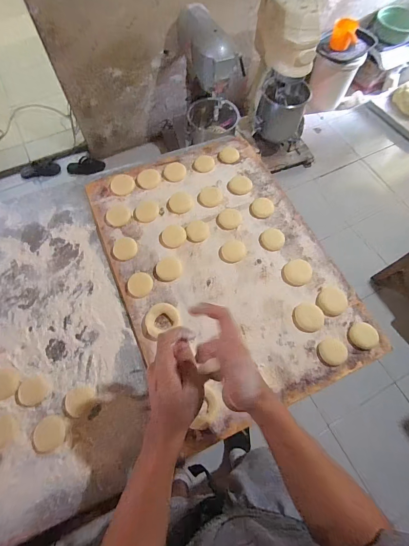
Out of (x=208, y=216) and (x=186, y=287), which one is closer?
(x=186, y=287)

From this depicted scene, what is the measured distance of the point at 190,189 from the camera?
0.662 meters

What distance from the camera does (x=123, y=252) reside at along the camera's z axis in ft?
1.978

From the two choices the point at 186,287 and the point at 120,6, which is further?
the point at 120,6

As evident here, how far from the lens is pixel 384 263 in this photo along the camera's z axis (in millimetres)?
1484

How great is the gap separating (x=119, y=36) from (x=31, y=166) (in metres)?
0.938

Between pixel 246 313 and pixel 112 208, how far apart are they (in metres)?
0.378

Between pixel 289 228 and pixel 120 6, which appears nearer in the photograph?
pixel 289 228

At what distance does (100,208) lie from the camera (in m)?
0.646

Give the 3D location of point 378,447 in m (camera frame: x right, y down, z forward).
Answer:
(0.874, 0.876, 1.431)

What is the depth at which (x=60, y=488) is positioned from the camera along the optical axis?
0.435m

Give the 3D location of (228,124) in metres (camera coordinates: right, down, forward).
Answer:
(0.138, -0.845, 1.621)

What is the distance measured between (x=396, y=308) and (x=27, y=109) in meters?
2.581

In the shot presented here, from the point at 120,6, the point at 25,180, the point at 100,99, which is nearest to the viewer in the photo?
the point at 120,6

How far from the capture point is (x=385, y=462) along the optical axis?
1.400m

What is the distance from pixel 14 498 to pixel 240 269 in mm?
530

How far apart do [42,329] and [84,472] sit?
0.255 meters

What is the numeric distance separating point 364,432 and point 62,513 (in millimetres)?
1550

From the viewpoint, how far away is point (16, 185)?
1.818 meters

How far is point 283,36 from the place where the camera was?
4.126 feet

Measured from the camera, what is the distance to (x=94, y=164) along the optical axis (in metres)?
1.852

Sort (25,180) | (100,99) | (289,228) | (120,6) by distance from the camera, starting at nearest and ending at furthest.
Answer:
(289,228)
(120,6)
(100,99)
(25,180)

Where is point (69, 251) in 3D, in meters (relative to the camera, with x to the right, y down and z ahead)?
(-0.291, -0.046, 0.613)
